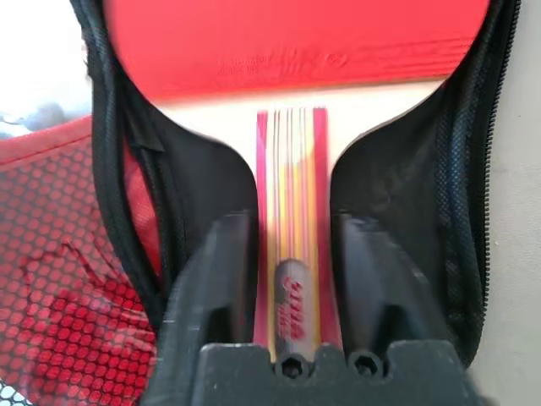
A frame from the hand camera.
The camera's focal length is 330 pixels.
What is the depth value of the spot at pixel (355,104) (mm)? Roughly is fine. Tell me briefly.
Maybe 119 mm.
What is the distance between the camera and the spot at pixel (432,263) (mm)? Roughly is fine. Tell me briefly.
Looks like 124 mm.
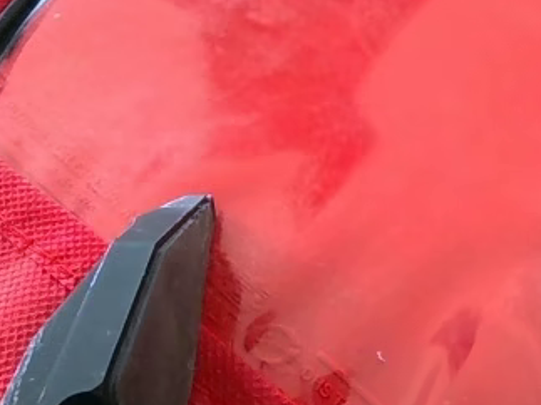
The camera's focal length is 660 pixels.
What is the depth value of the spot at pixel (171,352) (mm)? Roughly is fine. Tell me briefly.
Maybe 99 mm.
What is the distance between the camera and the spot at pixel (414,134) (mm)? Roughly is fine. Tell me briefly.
Looks like 132 mm.
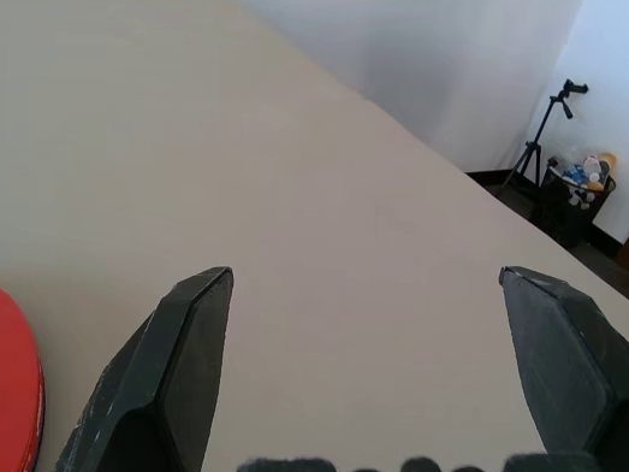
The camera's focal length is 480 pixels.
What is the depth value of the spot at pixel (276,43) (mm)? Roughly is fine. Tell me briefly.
Maybe 693 mm.
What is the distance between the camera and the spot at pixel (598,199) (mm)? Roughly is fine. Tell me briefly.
Looks like 1998 mm.
